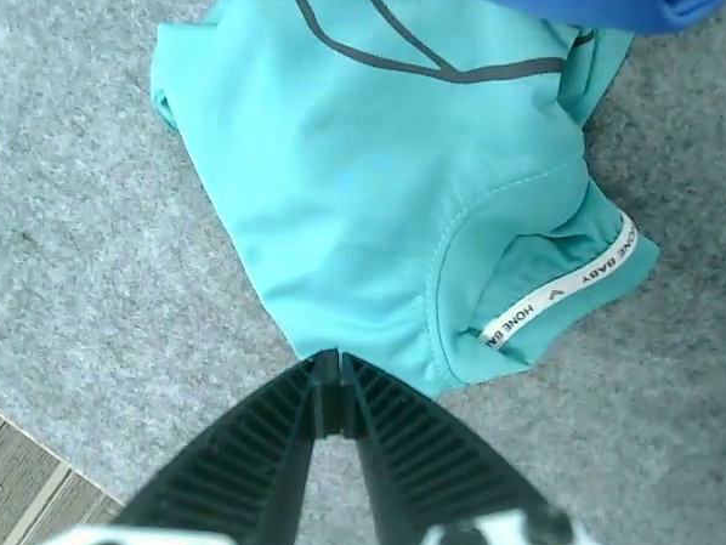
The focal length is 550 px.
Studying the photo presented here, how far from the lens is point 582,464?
0.229 meters

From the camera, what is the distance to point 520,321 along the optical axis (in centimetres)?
20.6

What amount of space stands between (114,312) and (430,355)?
0.448 feet

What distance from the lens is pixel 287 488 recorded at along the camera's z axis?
9.6 cm

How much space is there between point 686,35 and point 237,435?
0.665ft

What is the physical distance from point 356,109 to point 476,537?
129 millimetres

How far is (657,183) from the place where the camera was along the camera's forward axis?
20.6 centimetres

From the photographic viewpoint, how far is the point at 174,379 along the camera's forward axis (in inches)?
9.44

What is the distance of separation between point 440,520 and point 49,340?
8.61 inches

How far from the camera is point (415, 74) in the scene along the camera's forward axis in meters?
0.166

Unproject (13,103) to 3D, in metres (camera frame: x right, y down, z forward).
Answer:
(-0.141, -0.068, 0.224)

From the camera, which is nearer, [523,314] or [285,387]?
[285,387]

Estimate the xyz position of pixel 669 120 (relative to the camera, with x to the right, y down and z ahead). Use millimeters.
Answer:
(113, -56, 201)

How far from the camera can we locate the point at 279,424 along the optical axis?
4.11 inches

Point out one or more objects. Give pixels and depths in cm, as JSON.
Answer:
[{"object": "teal shirt", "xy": [362, 186], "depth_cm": 17.8}]

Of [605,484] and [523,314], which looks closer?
[523,314]

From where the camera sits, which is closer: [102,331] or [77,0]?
[77,0]

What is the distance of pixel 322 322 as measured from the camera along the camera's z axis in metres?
0.195
